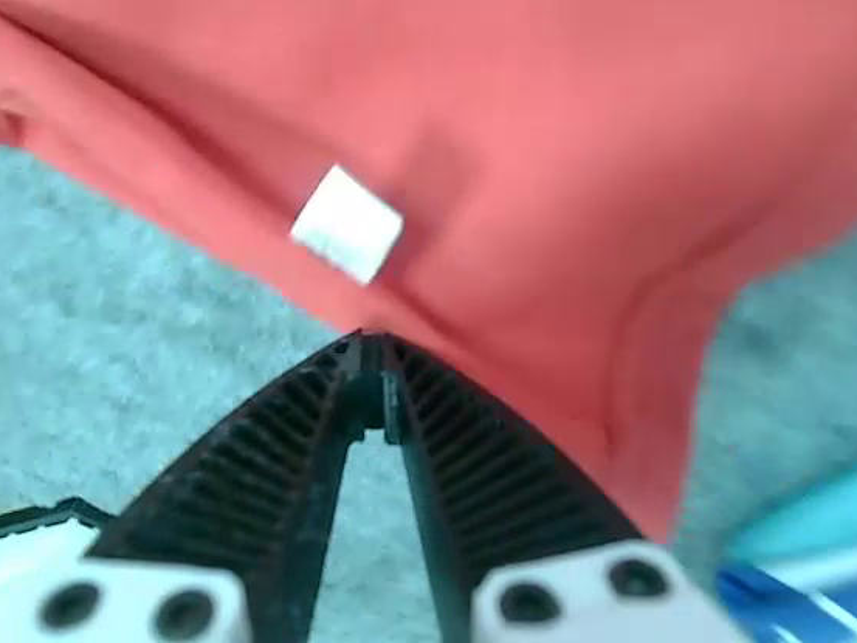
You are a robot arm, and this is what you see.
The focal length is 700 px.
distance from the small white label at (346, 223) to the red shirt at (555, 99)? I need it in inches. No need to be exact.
About 2 in.
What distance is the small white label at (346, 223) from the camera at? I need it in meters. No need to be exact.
About 0.14 m.
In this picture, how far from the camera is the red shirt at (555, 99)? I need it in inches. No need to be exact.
About 5 in.
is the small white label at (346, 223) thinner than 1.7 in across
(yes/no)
Yes.
